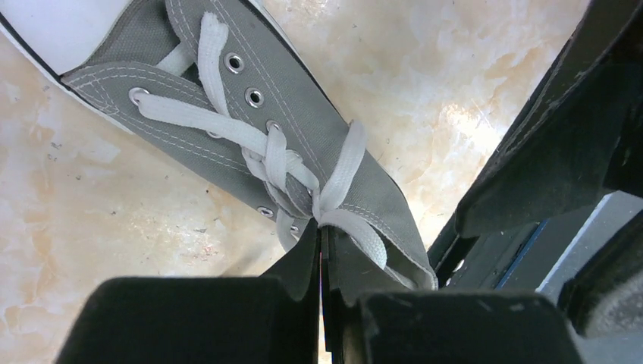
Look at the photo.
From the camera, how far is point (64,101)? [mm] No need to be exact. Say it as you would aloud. one hundred sixty-three millimetres
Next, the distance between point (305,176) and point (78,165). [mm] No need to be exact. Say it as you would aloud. one hundred twenty-six millimetres
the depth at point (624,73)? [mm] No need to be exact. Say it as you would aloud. ninety-seven millimetres
